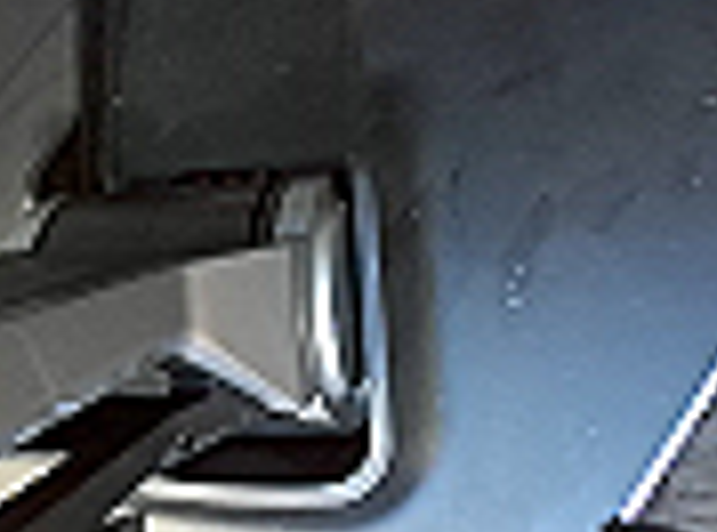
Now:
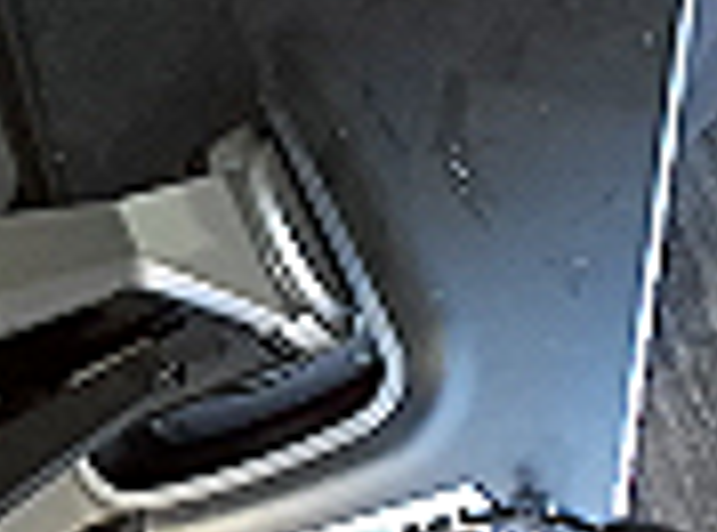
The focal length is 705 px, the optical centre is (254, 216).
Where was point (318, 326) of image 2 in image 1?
[323, 408]
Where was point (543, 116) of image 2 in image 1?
[619, 278]
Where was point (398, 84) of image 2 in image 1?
[490, 185]
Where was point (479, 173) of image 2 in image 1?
[533, 305]
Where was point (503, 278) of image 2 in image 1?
[515, 412]
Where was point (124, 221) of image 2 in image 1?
[189, 287]
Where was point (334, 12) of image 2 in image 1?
[455, 84]
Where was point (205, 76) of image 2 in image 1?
[298, 86]
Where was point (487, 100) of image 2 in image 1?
[571, 239]
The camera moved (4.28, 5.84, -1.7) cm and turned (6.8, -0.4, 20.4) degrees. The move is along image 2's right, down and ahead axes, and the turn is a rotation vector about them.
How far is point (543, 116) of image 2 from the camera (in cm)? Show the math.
Match in image 1: (619, 278)
Lens distortion: small
With the camera's turn undone = (619, 278) rotated by (-6.8, 0.4, -20.4) degrees = (641, 228)
Shift in y = 228 - 116 = 112 px
Pixels from centre = 228 - 216 = 12 px
Depth = (focal length * move down - pixels from centre * move ahead) / shift = (705 * 5.84 - 12 * (-1.7)) / 112 = (4117.2 - (-20.4)) / 112 = 4137.6 / 112 = 36.9 cm
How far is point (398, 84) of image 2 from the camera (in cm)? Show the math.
Match in image 1: (490, 185)
Lens distortion: small
With the camera's turn undone = (490, 185) rotated by (-6.8, 0.4, -20.4) degrees = (483, 186)
Shift in y = 186 - 84 = 102 px
Pixels from centre = 186 - 216 = -30 px
Depth = (focal length * move down - pixels from centre * move ahead) / shift = (705 * 5.84 - (-30) * (-1.7)) / 102 = (4117.2 - 51) / 102 = 4066.2 / 102 = 39.9 cm
